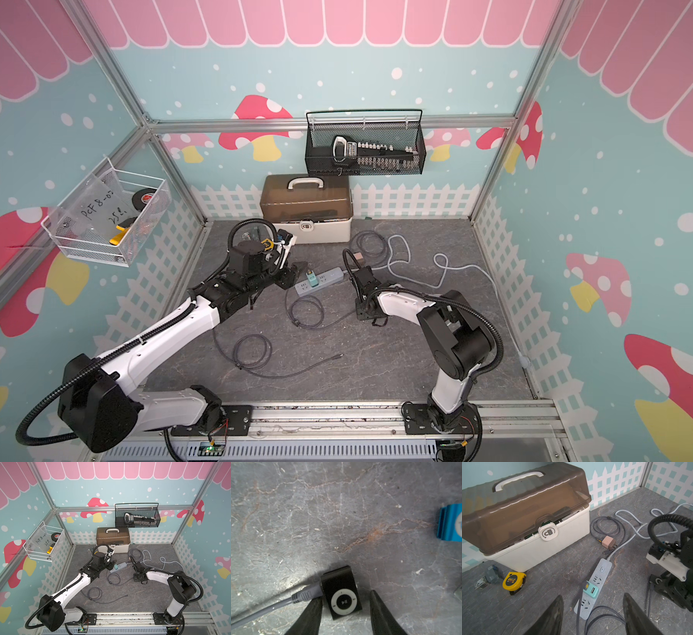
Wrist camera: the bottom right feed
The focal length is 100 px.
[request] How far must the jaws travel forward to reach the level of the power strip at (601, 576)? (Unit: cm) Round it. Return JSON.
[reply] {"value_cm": 17}
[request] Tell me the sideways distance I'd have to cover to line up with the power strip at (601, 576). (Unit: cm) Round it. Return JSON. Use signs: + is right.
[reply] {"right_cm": 3}
